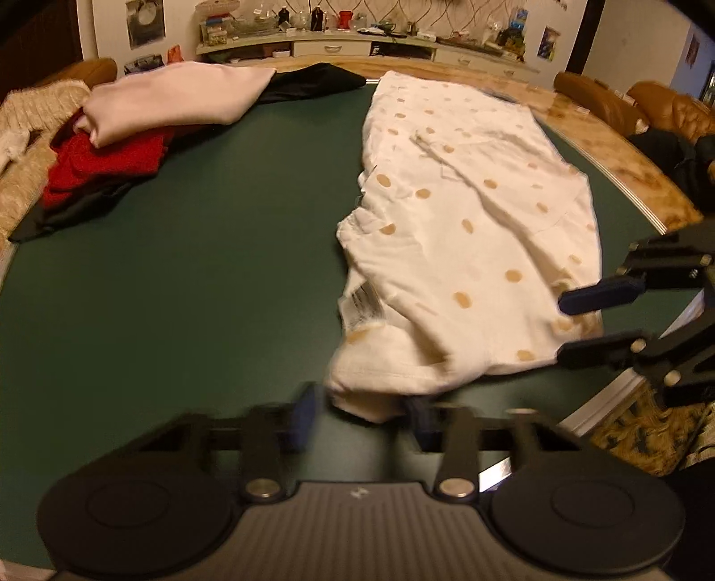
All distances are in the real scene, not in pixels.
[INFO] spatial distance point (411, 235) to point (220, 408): 6.6 inches.
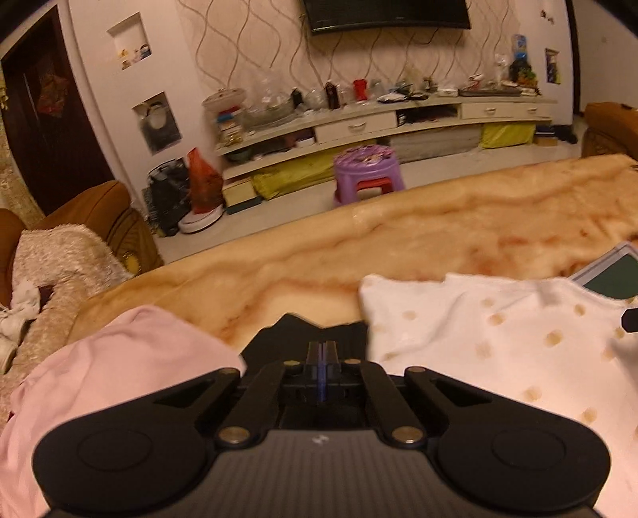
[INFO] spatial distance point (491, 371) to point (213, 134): 73.2 inches.
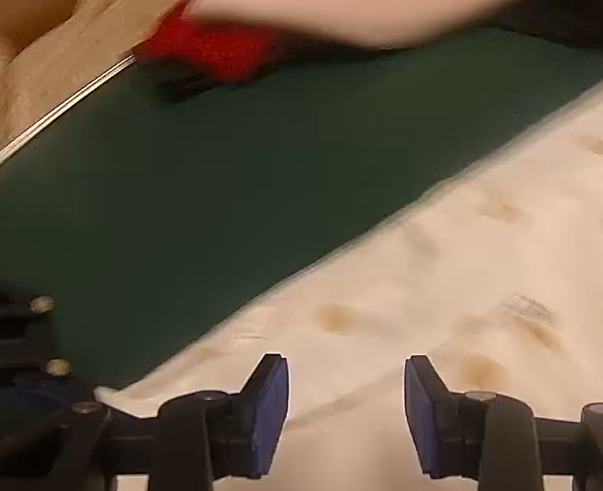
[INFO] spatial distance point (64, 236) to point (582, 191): 13.7 inches.
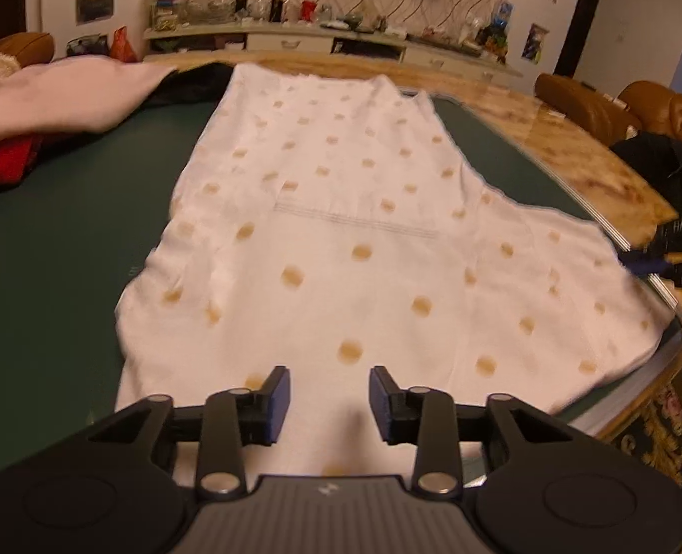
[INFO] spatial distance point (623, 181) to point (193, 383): 35.6 inches.
